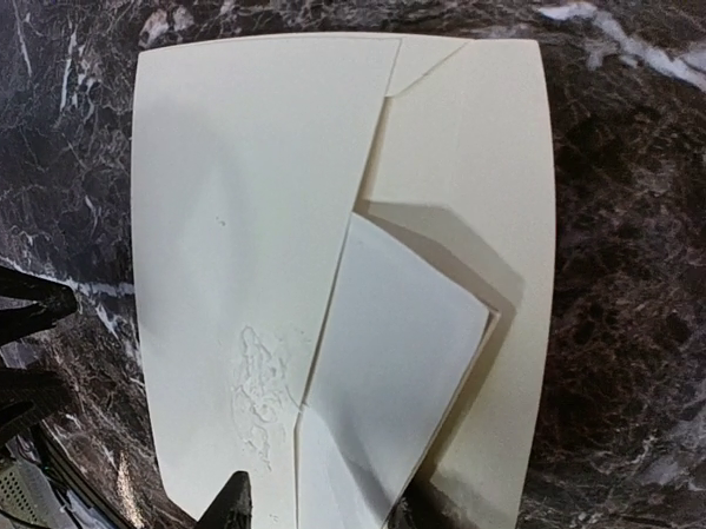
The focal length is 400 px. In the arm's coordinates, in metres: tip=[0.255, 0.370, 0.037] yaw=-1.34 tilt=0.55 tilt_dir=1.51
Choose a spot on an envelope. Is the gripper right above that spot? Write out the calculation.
Envelope: at (270, 136)
Where the gripper would land: (351, 450)
Offset right in the picture ≈ -0.026 m
Offset up in the picture ≈ 0.084 m
Picture right, in the arm's axes = (cos(yaw), sin(yaw)) = (cos(-1.34), sin(-1.34)) = (0.229, -0.973)
Picture up, in the arm's axes = (-sin(yaw), cos(yaw)) = (0.973, 0.229)
Move = offset right × picture right + offset up × picture up = -0.026 × (0.229, -0.973) + 0.084 × (0.973, 0.229) = (0.076, 0.045) m
Target = tip + move = (0.255, 0.370) + (0.076, 0.045) = (0.331, 0.415) m
Length of the move = √(0.076² + 0.045²) = 0.088 m
Lined up (within 0.02 m)? 0.088 ≥ 0.02, so no
